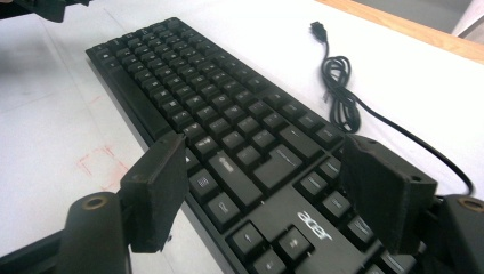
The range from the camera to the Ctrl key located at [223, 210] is 15.6 centimeters.
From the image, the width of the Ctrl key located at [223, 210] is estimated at 1.7 centimeters.
